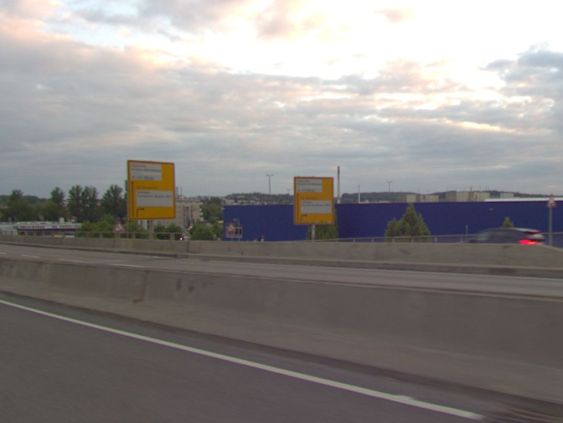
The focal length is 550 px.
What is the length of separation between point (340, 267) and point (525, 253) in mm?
6581

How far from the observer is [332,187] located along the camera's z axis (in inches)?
1674

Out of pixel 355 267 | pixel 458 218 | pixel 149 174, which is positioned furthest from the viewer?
pixel 458 218

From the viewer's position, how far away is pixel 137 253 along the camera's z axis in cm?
3242

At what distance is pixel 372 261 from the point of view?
18.8m

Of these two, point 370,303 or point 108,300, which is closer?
point 370,303

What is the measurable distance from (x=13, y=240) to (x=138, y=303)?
46.6 meters

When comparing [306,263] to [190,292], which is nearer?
[190,292]

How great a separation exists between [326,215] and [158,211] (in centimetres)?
1285

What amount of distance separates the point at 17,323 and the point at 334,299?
245 inches

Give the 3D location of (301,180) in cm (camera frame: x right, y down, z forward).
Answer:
(168, -228, 4225)

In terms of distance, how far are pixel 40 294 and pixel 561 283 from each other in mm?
12435

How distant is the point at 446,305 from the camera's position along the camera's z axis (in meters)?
5.82

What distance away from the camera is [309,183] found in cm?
4229

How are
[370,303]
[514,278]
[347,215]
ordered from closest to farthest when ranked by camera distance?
[370,303]
[514,278]
[347,215]

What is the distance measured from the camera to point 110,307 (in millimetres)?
10910

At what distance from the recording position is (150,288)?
1087 centimetres

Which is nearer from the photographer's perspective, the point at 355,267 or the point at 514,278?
the point at 514,278

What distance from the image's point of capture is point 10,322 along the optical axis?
10.4 m

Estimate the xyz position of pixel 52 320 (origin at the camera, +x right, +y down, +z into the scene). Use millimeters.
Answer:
(-4055, 1909, 10624)

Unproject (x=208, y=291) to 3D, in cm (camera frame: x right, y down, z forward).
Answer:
(-116, 128, 934)

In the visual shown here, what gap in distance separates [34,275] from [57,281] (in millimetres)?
1831

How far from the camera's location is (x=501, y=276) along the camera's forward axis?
1436 cm
